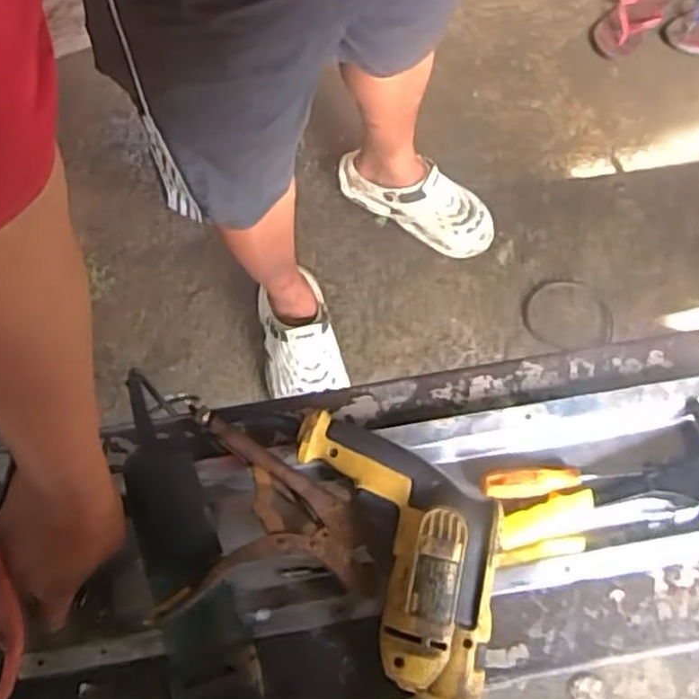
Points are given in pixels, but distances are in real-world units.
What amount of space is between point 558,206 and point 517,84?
282 mm

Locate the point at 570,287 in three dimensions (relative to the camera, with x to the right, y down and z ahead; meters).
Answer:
(0.391, -0.117, 1.309)

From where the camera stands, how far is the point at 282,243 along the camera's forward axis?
1.008 metres

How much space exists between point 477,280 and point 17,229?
1040mm

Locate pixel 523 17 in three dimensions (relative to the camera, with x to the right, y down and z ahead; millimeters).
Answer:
(363, -703, 1495)

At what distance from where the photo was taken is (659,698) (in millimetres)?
1107

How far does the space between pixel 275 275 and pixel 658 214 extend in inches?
29.82

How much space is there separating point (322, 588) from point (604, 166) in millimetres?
1062

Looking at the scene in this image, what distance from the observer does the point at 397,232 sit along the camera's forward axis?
133.4 centimetres

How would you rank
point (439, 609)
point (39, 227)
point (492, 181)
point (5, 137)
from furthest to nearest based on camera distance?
point (492, 181)
point (439, 609)
point (39, 227)
point (5, 137)

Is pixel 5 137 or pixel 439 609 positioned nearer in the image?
pixel 5 137

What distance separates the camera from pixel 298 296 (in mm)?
1144

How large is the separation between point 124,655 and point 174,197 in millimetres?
525

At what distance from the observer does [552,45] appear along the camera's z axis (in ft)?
4.820

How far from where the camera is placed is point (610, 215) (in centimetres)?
135.2

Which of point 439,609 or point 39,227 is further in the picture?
point 439,609

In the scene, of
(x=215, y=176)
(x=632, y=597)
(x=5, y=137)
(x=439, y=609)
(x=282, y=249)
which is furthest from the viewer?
(x=282, y=249)

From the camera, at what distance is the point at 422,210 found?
1.271 m

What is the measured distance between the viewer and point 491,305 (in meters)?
1.287

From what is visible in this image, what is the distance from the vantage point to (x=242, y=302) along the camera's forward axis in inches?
49.83

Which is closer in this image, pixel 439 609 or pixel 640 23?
pixel 439 609

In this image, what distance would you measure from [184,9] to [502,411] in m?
0.441

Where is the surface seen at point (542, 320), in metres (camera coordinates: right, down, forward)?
(0.333, -0.057, 1.282)
